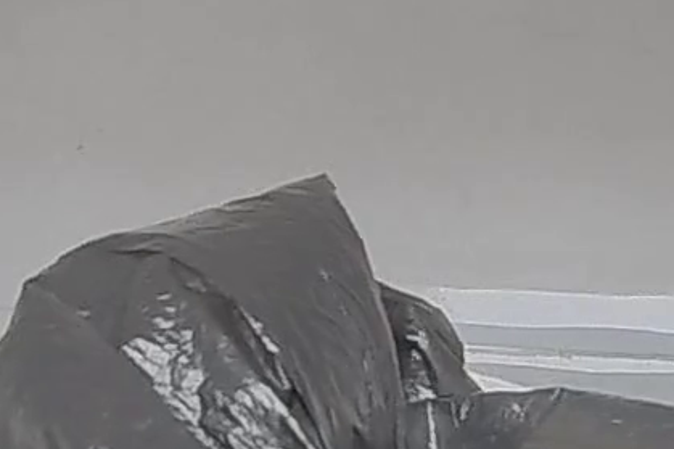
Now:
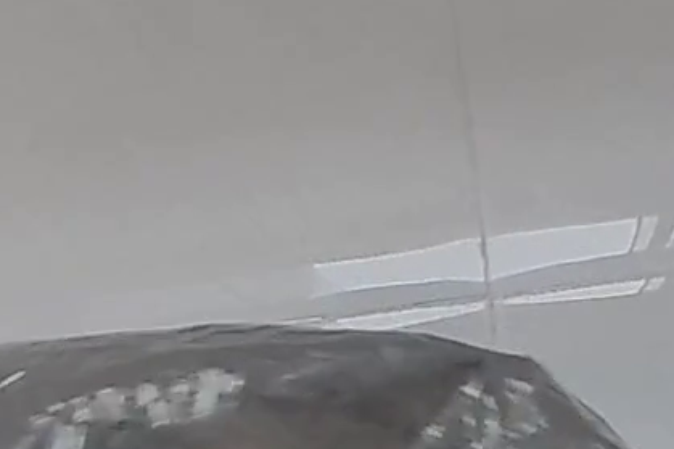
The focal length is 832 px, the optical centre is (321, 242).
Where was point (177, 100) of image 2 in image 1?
[432, 108]
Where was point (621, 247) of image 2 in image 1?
out of view
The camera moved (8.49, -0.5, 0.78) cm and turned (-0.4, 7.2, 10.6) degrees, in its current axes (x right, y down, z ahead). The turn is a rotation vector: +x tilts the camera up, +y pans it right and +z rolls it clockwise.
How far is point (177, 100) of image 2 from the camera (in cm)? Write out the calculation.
Same point in image 1: (432, 108)
Lens distortion: small
Without the rotation = (432, 108) rotated by (0.4, -7.2, -10.6) degrees = (301, 95)
Shift in x = 301 − 177 = 124 px
Pixels from centre = 301 − 321 = -20 px
Depth = (focal length × move right − pixels from centre × move ahead) / shift = (832 × 8.49 − (-20) × 0.78) / 124 = (7063.68 − (-15.6)) / 124 = 7079.28 / 124 = 57.1 cm
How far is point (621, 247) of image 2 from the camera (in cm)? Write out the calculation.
Same point in image 1: out of view, so can't triangulate
Depth by eye ≈ 43.6 cm
